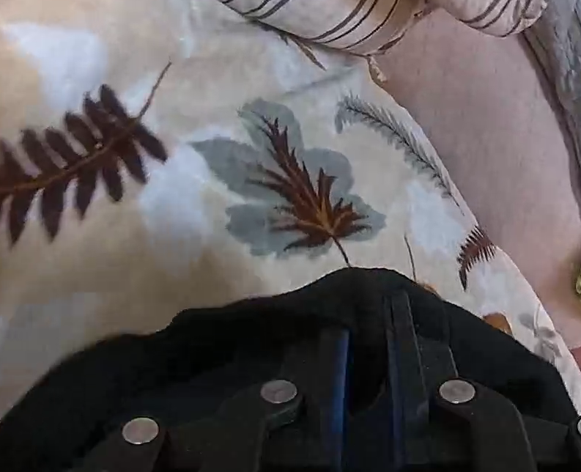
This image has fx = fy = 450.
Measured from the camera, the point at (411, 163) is 46.0 centimetres away.
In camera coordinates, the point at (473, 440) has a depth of 6.6 centimetres.
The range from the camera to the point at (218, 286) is 22.7 centimetres.
